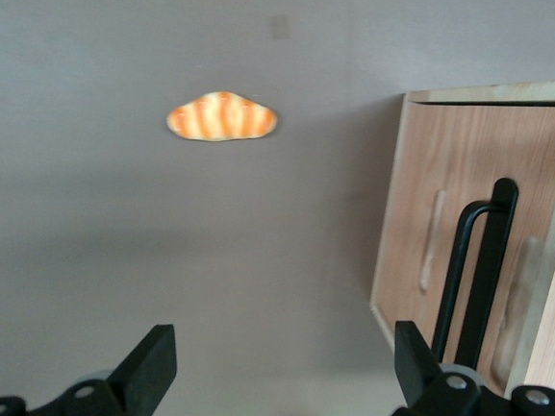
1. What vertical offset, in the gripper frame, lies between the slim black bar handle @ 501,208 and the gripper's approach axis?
0.7 inches up.
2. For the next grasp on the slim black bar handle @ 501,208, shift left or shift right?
Right.
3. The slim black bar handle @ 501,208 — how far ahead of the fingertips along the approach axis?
5.2 inches.
